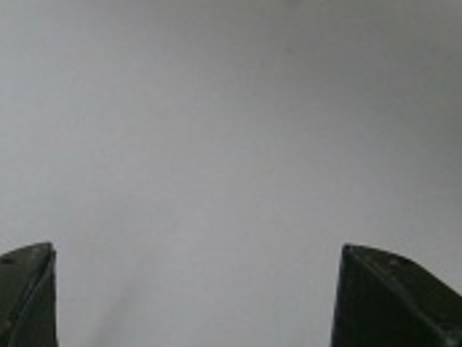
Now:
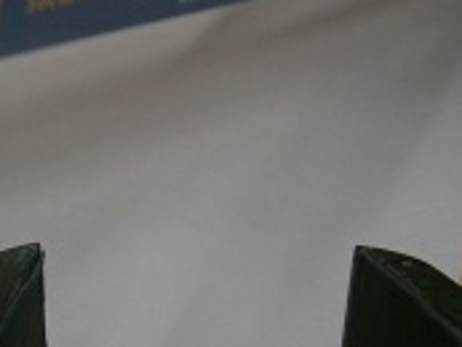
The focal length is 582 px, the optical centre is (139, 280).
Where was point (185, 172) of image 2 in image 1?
[164, 150]
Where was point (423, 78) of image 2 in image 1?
[438, 36]
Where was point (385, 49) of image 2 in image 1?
out of view
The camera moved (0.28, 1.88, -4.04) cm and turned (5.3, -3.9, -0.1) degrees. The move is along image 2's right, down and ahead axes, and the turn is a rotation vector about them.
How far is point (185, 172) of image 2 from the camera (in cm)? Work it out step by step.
Match in image 1: (164, 150)
Lens distortion: small
Without the rotation = (164, 150) rotated by (-5.3, 3.9, 0.1) degrees = (203, 205)
Shift in y = 205 - 172 = 33 px
Pixels from centre = 205 - 280 = -75 px
Depth = (focal length · move down - pixels from centre · move ahead) / shift = (582 · 1.88 - (-75) · (-4.04)) / 33 = (1094.16 - 303) / 33 = 791.16 / 33 = 24.0 cm
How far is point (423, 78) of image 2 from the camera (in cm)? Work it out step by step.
Match in image 1: (438, 36)
Lens distortion: small
Without the rotation = (438, 36) rotated by (-5.3, 3.9, 0.1) degrees = (479, 90)
Shift in x = 479 - 423 = 56 px
Pixels from centre = 479 - 139 = 340 px
Depth = (focal length · move right - pixels from centre · move ahead) / shift = (582 · 0.28 - 340 · (-4.04)) / 56 = (162.96 - (-1373.6)) / 56 = 1536.56 / 56 = 27.4 cm
